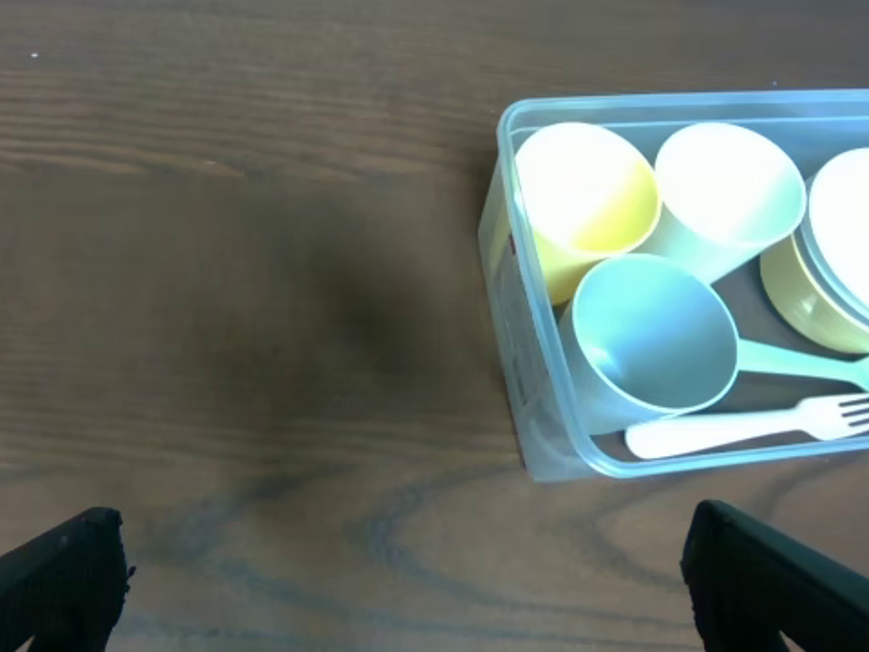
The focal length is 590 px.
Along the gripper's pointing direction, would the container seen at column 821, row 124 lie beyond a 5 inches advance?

yes

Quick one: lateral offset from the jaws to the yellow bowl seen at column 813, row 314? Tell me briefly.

Maybe 9.3 inches right.

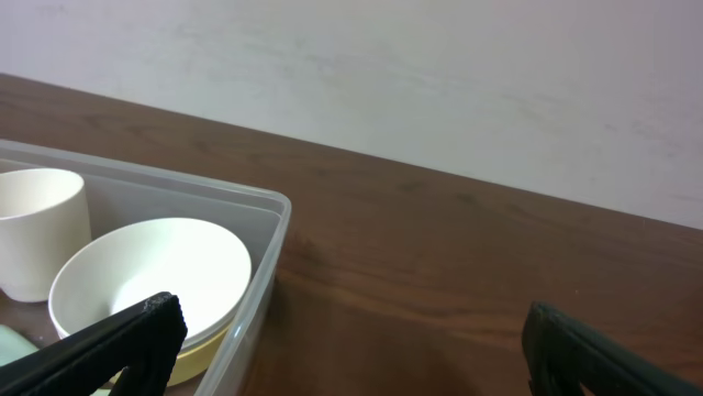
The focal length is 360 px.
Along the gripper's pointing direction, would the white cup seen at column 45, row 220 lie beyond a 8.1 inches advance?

no

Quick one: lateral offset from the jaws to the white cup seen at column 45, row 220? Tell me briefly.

Maybe 8.1 inches left.

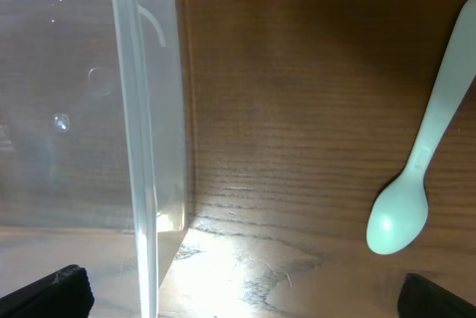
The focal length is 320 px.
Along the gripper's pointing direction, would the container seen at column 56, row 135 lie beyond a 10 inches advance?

no

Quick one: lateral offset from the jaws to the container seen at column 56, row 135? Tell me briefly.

Maybe 5.0 inches left.

